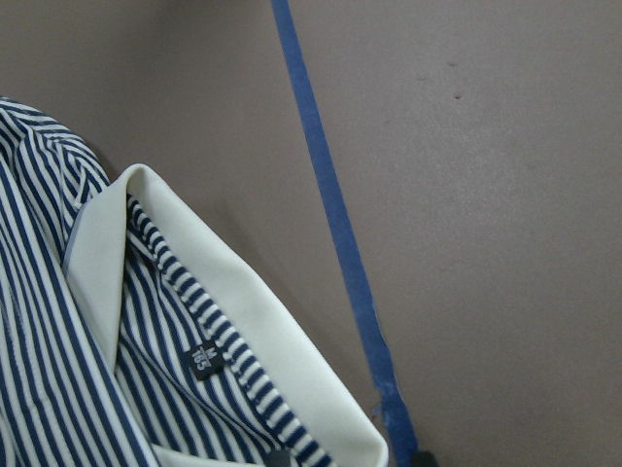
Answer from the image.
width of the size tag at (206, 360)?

1.4 centimetres

